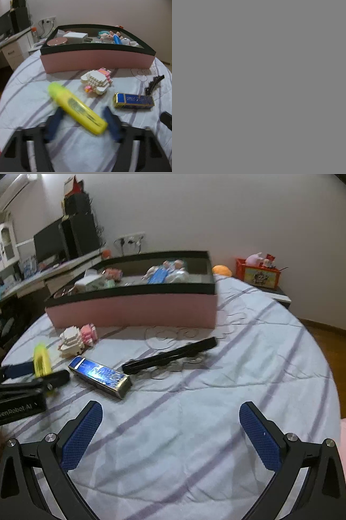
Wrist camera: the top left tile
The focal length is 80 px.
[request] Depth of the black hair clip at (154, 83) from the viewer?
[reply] 0.137 metres
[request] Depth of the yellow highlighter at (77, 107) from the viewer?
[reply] 0.102 metres
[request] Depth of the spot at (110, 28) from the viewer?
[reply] 0.295 metres
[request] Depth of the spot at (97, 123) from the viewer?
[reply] 0.093 metres
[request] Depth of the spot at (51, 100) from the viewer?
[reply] 0.124 metres
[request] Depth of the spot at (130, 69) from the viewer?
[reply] 0.183 metres
